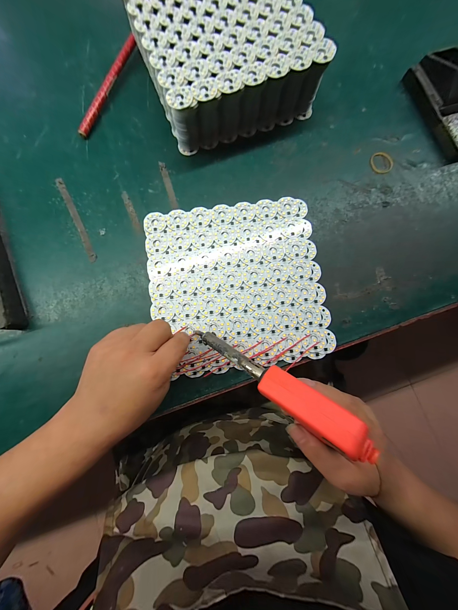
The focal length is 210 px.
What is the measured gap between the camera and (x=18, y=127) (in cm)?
32.6

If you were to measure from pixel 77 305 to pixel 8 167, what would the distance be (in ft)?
0.783

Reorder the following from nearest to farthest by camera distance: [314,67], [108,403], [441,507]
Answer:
[108,403] < [441,507] < [314,67]

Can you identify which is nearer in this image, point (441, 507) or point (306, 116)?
point (441, 507)

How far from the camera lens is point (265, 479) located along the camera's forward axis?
0.236 m

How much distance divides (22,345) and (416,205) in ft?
1.852

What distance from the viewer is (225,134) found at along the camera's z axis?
1.039 feet

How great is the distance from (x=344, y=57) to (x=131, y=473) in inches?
30.40

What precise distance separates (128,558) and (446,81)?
0.677m

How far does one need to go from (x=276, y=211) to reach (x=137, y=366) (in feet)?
0.854

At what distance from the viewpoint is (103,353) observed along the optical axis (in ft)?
0.625

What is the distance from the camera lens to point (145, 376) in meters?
0.183

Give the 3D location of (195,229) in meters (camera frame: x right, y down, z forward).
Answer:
(-0.046, -0.103, 0.292)

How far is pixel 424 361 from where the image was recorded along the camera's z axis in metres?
1.118

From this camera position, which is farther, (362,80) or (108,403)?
(362,80)

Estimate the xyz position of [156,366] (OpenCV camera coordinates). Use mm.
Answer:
(-64, 55, 189)

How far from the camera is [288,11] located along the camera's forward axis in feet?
0.901

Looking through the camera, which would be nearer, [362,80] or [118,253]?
[118,253]

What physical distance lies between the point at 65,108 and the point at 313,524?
2.050 ft

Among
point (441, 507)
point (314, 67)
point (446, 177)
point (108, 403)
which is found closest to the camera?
point (108, 403)

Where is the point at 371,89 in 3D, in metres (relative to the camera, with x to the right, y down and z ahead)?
(0.228, -0.346, 0.343)

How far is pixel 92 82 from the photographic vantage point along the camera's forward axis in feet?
1.119

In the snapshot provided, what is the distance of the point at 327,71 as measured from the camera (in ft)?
1.133
